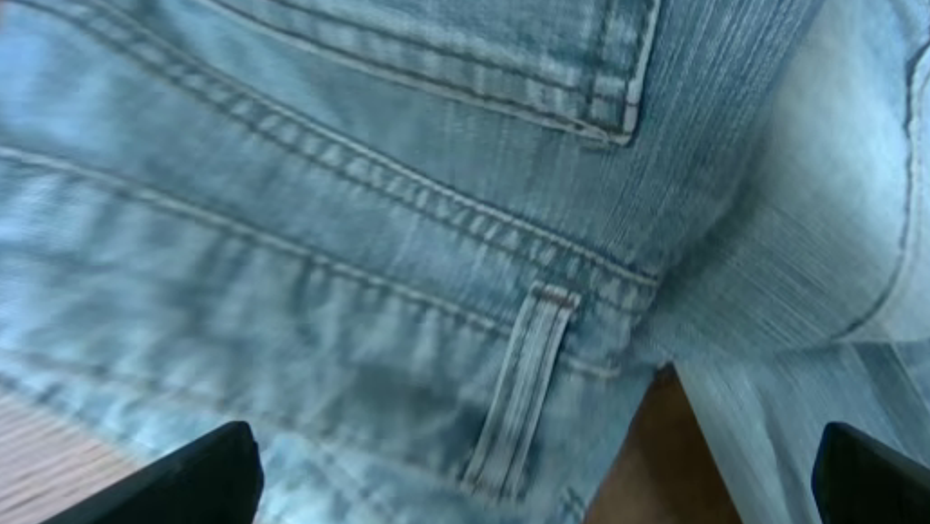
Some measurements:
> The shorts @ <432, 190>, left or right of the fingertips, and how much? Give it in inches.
1.3 inches to the left.
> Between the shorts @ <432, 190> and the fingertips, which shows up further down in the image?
The fingertips.
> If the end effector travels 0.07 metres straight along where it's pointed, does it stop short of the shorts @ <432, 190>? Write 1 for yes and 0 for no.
1
